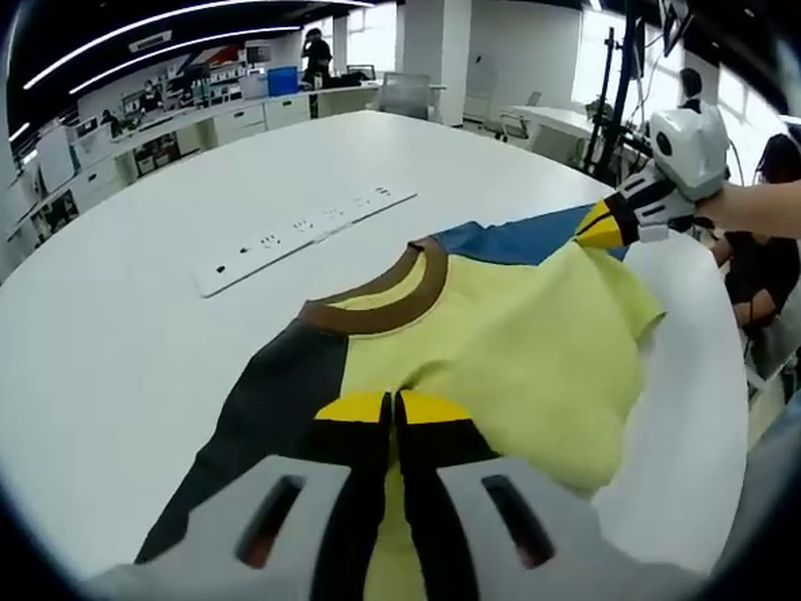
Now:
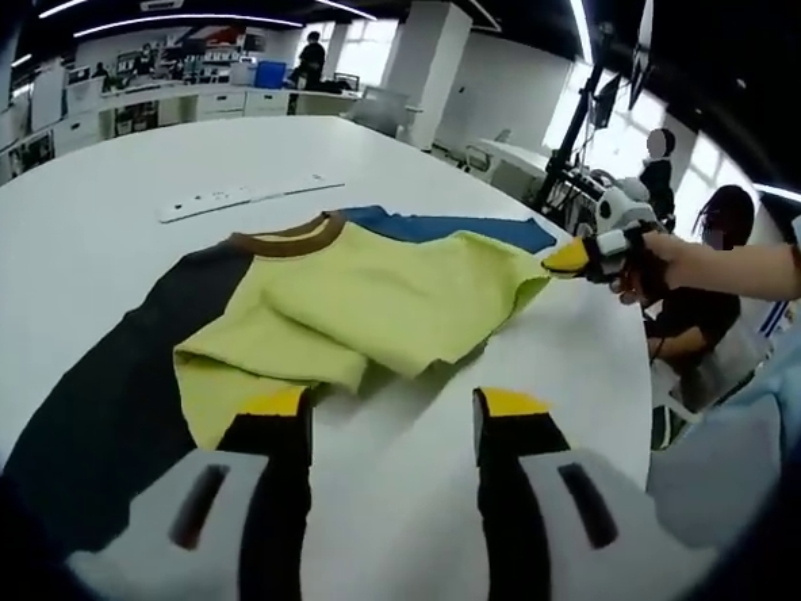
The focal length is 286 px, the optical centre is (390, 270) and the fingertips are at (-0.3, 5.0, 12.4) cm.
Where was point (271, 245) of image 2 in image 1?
[366, 315]
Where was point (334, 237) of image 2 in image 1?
[442, 282]
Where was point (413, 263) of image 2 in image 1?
[541, 298]
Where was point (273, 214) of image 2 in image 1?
[348, 259]
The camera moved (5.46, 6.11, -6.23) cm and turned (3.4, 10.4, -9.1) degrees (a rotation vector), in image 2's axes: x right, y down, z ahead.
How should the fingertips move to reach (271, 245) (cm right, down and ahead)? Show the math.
In image 1: (366, 315)
Lens distortion: small
Corrected for the turn = (366, 315) rotated by (-3.4, -10.4, 9.1) degrees = (303, 326)
Shift in y = 326 - 245 = 81 px
Pixels from centre = 326 - 270 = 56 px
Depth = (focal length * move down - pixels from centre * move ahead) / shift = (286 * 6.11 - 56 * (-6.23)) / 81 = (1747.46 - (-348.88)) / 81 = 2096.34 / 81 = 25.9 cm
Right of the camera ≈ -11.5 cm
Down from the camera ≈ -2.4 cm
From the fingertips = (right, down, depth) - fingertips = (-11.5, -2.4, 25.9) - (-0.3, 5.0, 12.4) = (-11.2, -7.4, 13.5) cm
Would the fingertips close on that exact spot? no
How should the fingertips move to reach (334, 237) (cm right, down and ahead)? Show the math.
In image 1: (442, 282)
Lens distortion: small
Corrected for the turn = (442, 282) rotated by (-3.4, -10.4, 9.1) degrees = (386, 303)
Shift in y = 303 - 237 = 66 px
Pixels from centre = 303 - 270 = 33 px
Depth = (focal length * move down - pixels from centre * move ahead) / shift = (286 * 6.11 - 33 * (-6.23)) / 66 = (1747.46 - (-205.59)) / 66 = 1953.05 / 66 = 29.6 cm
Right of the camera = (x - centre x) * depth / focal length = (334 - 390) * 29.6 / 286 = -5.8 cm
Down from the camera = (y - centre y) * depth / focal length = (237 - 270) * 29.6 / 286 = -3.4 cm
From the fingertips = (right, down, depth) - fingertips = (-5.8, -3.4, 29.6) - (-0.3, 5.0, 12.4) = (-5.5, -8.4, 17.2) cm
Would the fingertips close on that exact spot? no
